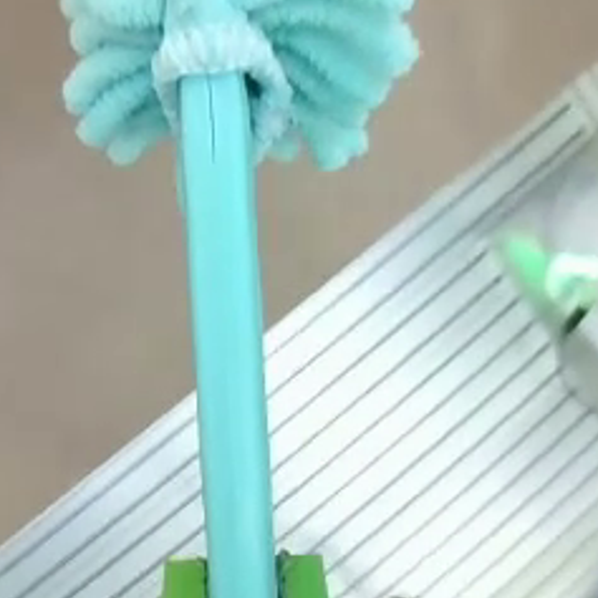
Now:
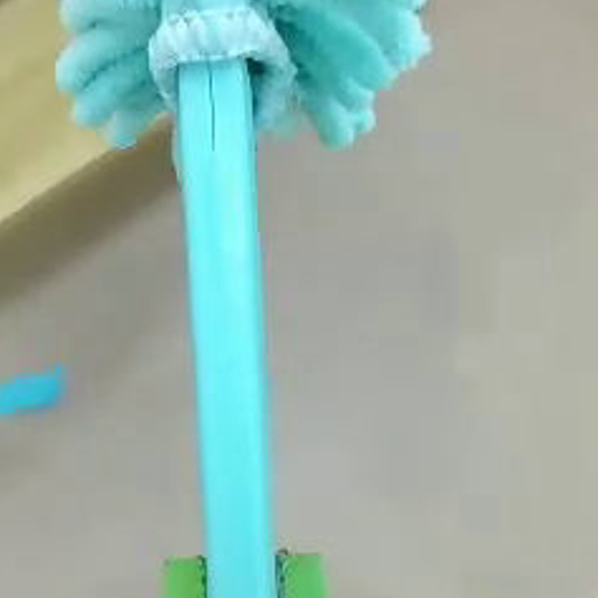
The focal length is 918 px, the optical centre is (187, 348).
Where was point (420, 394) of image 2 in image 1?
hidden
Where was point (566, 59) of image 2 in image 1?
out of view
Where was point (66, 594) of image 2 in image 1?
out of view
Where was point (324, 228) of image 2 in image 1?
out of view
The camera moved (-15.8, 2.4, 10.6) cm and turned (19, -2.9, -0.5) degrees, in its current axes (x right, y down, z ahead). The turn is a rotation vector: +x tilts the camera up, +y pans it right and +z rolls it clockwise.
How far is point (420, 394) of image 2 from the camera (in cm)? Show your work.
In image 1: hidden, so can't triangulate
Depth by eye ≈ 60.2 cm
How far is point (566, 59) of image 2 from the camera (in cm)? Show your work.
In image 1: out of view, so can't triangulate
Depth by eye ≈ 68.2 cm
